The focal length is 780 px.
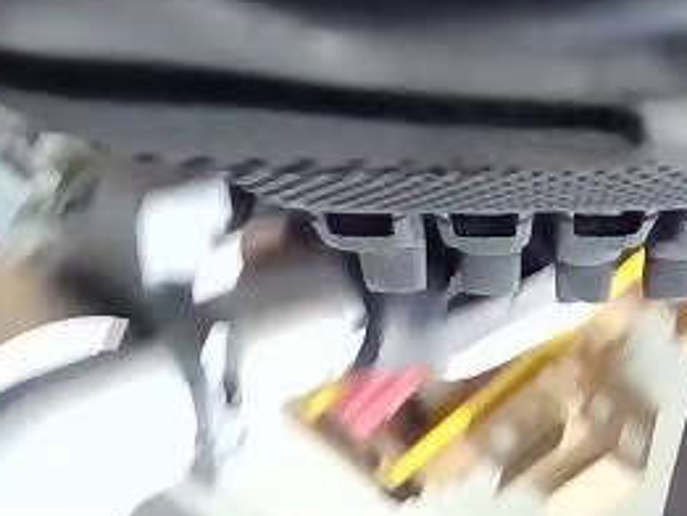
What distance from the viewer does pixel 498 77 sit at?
5.4cm

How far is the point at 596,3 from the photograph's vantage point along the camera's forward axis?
0.048 metres

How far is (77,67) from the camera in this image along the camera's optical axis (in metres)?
0.061

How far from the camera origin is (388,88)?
5.7 cm

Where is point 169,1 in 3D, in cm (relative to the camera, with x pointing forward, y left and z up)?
(5.5, 1.0, 1.6)

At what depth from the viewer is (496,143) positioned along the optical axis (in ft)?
0.209

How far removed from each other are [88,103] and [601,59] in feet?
0.121

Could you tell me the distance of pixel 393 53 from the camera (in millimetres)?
54

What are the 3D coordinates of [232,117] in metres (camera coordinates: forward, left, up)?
(0.064, 0.008, 0.010)

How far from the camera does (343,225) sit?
119 millimetres

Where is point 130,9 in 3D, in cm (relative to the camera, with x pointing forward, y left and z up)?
(5.6, 1.3, 1.5)

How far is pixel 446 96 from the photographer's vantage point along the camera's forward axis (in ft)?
0.187

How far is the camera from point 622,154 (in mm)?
63
